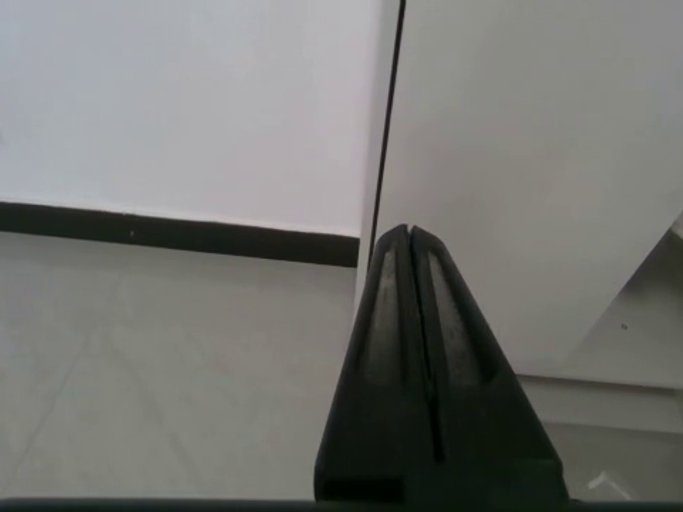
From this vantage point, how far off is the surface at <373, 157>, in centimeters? Approximately 30.6 centimeters.
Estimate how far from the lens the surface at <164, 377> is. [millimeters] Approximately 614 millimeters.
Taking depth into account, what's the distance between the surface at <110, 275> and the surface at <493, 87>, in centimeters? Approximately 63.2 centimeters.
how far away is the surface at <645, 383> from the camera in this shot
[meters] Approximately 0.500 meters.
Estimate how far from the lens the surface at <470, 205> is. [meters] Approximately 0.329 meters.
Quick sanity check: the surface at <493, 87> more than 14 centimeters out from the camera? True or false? True.
